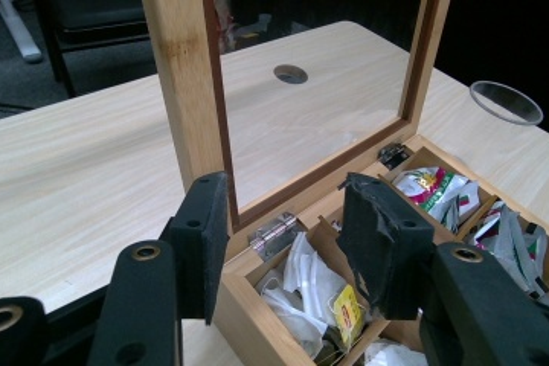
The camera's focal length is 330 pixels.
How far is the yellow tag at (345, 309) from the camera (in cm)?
19.0
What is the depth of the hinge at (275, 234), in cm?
20.9
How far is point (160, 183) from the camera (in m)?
0.312
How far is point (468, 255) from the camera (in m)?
0.070
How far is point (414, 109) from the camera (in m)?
0.278
